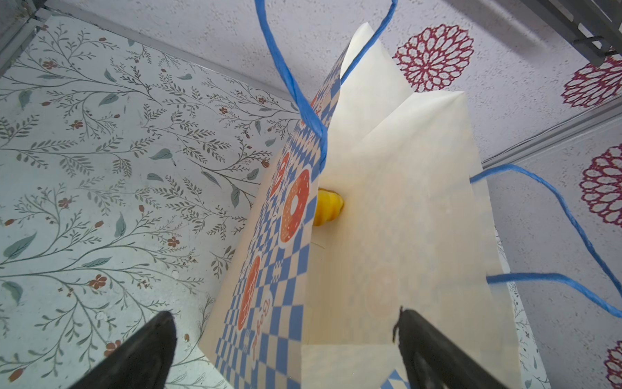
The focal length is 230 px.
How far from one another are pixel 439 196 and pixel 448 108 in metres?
0.087

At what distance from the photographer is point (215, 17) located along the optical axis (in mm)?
418

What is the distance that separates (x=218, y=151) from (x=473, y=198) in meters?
0.365

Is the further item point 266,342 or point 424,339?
point 266,342

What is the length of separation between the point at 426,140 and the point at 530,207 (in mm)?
696

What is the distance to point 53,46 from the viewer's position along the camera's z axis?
32.9 centimetres

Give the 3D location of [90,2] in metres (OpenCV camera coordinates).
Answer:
(-0.400, -0.328, 0.380)

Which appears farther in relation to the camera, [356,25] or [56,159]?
[356,25]

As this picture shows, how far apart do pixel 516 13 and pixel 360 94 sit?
1.417 feet

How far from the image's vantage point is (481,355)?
0.516 feet

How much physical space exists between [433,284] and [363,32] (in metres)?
0.207

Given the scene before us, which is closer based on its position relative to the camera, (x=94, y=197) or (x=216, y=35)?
(x=94, y=197)

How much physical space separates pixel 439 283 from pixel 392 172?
0.142 m

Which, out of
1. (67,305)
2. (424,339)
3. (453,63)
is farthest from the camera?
(453,63)

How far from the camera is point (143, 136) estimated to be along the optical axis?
13.59 inches

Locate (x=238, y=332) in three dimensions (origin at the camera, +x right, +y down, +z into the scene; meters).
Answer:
(-0.054, 0.094, 0.166)

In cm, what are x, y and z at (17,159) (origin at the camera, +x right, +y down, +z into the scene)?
(-37.6, -4.2, 26.0)

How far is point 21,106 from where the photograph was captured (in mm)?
281

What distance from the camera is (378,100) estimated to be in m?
0.239

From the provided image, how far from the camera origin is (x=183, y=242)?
0.320 metres

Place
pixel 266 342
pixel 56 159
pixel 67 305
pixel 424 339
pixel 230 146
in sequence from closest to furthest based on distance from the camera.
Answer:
1. pixel 424 339
2. pixel 266 342
3. pixel 67 305
4. pixel 56 159
5. pixel 230 146

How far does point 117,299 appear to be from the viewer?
263 mm

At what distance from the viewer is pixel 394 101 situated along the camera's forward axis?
0.238 meters
